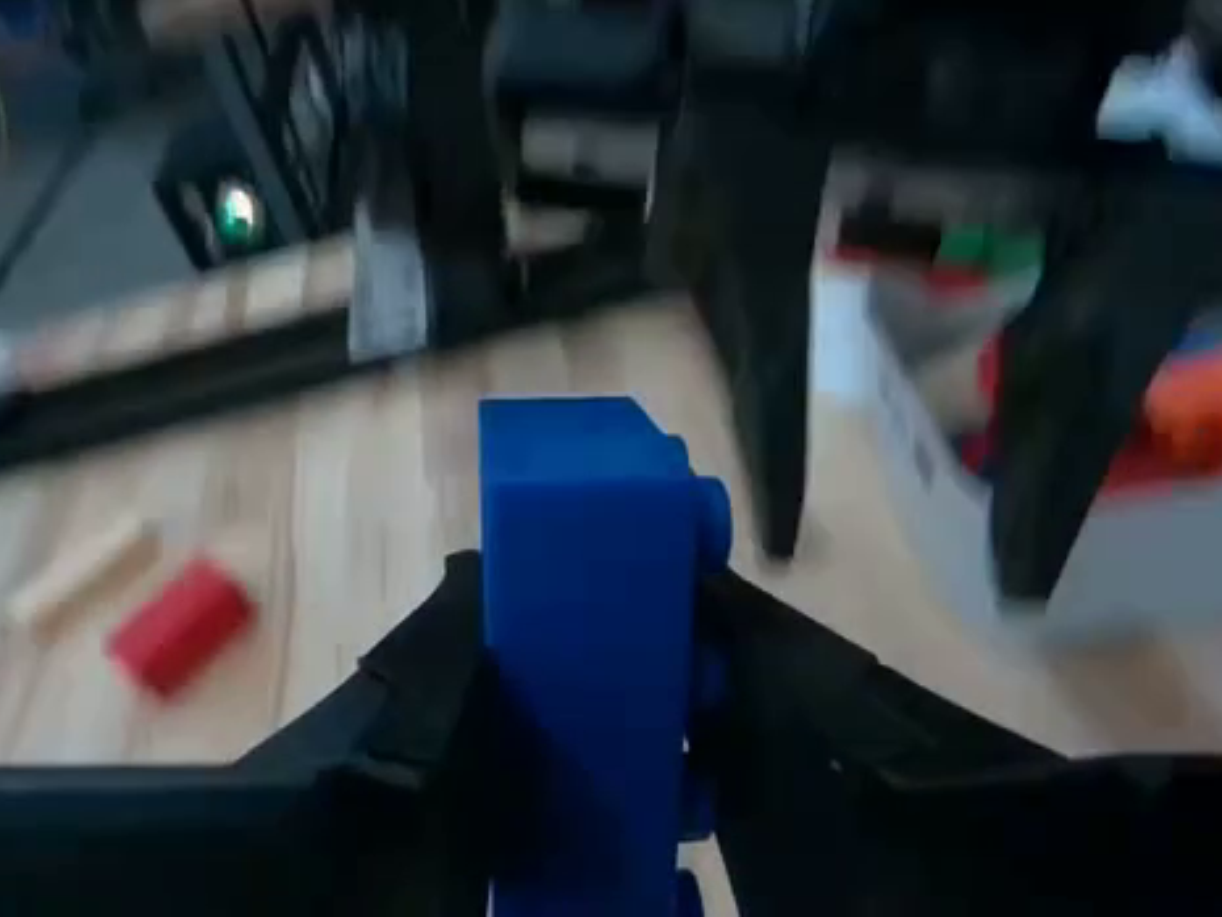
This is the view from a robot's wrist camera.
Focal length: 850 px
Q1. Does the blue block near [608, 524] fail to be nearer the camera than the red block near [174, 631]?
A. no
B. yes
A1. A.

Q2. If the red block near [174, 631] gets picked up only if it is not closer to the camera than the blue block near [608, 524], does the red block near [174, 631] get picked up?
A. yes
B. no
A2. A.

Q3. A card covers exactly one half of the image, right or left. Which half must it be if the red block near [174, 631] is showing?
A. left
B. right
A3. B.

